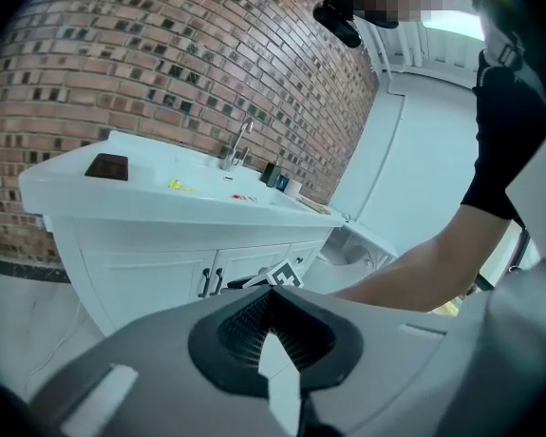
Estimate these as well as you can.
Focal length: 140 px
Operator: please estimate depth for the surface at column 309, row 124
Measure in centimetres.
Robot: 88.1
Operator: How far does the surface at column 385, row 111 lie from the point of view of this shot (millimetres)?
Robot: 1152
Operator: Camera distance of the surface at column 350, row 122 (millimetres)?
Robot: 1150
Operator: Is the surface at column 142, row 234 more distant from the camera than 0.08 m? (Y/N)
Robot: Y.
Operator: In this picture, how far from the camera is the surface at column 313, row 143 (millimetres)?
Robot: 1007
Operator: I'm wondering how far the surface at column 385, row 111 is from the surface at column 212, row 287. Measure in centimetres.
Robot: 216.4
